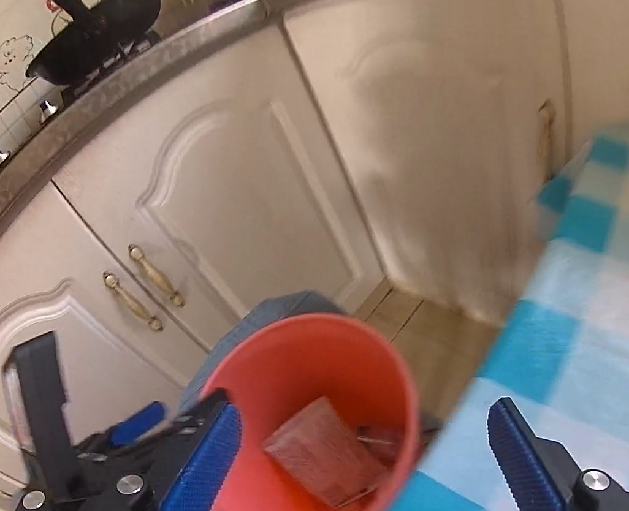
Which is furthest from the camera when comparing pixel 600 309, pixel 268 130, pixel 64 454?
pixel 268 130

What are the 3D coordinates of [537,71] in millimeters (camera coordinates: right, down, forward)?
(230, -212, 324)

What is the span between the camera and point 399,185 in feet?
2.110

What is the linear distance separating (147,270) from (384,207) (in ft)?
1.462

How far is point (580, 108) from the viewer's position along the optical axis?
0.314 m

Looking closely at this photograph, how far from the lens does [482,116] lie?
42.3 centimetres

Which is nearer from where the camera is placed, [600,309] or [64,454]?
[64,454]

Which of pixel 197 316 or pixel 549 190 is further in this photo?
pixel 197 316

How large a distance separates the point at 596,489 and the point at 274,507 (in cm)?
38.6

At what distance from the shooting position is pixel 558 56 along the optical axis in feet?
0.962

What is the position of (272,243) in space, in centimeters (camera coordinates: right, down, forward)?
(-7.4, -2.2, 66.3)

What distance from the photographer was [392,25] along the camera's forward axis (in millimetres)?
414

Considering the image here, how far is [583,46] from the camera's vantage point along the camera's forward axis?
0.864 ft

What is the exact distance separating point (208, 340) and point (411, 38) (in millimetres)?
553

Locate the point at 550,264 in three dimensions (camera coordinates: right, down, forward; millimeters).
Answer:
(144, 2, 200)

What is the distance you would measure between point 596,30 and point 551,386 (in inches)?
13.40

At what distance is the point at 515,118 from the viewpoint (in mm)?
390

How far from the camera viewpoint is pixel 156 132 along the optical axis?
473 mm

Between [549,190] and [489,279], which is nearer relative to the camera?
[549,190]

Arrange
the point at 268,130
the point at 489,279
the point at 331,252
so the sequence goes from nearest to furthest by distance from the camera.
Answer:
the point at 268,130 → the point at 489,279 → the point at 331,252

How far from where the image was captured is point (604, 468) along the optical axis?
0.356 feet

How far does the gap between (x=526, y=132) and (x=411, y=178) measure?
0.237 m

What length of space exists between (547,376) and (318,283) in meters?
0.620
